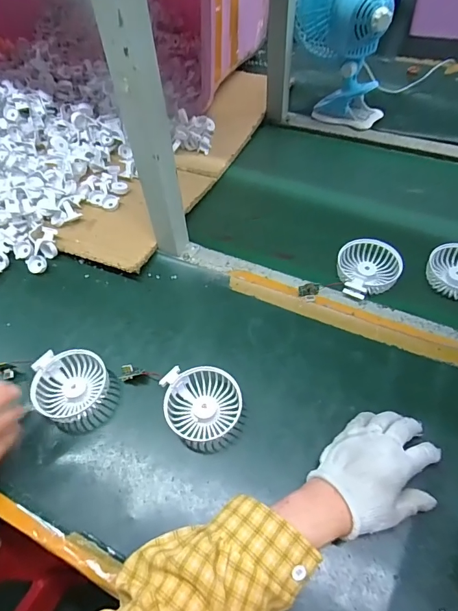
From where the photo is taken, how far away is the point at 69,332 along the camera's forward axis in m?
0.56

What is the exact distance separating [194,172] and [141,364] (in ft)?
1.26

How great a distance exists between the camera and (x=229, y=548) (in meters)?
0.34

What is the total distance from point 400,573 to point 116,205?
24.81 inches

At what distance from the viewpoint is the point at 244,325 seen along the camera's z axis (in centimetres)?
54.2

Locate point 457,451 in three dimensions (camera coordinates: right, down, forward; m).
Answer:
(0.247, 0.158, 0.423)

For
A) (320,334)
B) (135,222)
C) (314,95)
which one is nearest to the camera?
(320,334)

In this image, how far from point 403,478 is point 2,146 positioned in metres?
0.81

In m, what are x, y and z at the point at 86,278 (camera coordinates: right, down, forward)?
(-0.223, -0.042, 0.611)

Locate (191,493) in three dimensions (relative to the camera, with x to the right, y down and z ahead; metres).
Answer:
(-0.041, 0.204, 0.425)

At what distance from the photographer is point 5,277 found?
2.056 feet

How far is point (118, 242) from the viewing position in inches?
24.28

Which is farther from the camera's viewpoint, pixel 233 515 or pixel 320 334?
pixel 320 334

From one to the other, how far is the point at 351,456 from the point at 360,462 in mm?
10

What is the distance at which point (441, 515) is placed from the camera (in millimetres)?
391

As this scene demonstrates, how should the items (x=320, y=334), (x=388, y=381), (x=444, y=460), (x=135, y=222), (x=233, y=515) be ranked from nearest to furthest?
(x=233, y=515)
(x=444, y=460)
(x=388, y=381)
(x=320, y=334)
(x=135, y=222)

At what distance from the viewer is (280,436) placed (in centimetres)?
45.6

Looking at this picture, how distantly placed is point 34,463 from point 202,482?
0.645 feet

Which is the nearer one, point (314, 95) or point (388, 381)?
point (388, 381)

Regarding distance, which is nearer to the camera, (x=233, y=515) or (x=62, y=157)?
(x=233, y=515)

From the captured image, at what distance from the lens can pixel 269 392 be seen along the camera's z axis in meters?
0.49

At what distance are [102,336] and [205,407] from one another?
195 mm

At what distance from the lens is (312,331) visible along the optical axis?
0.53 meters
